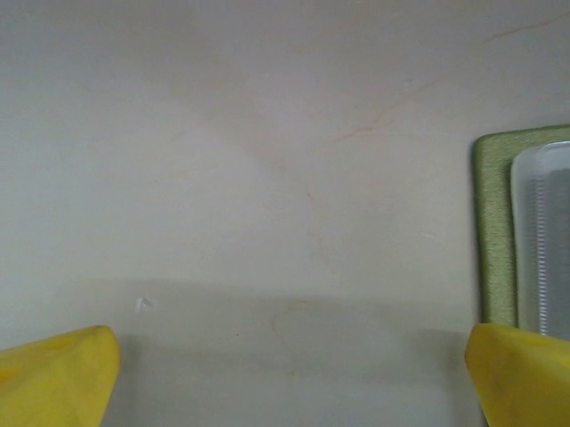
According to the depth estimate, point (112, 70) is ten centimetres from the camera.
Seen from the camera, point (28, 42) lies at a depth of ten centimetres.
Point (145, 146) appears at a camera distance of ten centimetres.
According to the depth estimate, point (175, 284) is eleven centimetres from the camera.
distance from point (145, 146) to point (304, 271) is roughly six centimetres
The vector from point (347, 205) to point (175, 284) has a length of six centimetres.
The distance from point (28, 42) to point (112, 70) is three centimetres.
